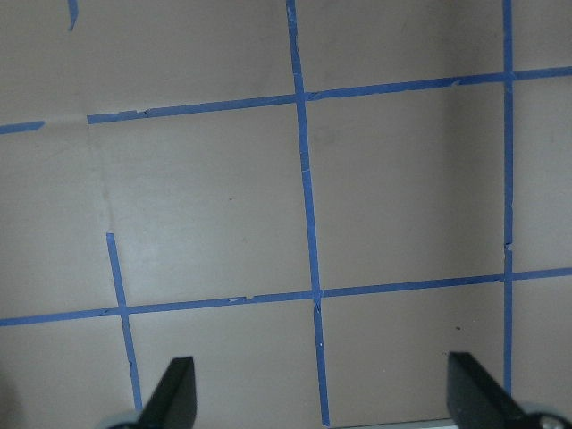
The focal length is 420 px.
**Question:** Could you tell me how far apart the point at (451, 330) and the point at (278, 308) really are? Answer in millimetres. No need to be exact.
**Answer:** 222

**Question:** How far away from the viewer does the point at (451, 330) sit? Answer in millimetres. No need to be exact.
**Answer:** 527

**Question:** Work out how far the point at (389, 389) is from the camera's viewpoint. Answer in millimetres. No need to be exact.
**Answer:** 544

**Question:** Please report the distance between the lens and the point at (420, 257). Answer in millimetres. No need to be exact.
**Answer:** 510

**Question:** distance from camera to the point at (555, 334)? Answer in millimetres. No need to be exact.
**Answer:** 527

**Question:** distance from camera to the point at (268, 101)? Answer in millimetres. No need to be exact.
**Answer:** 478

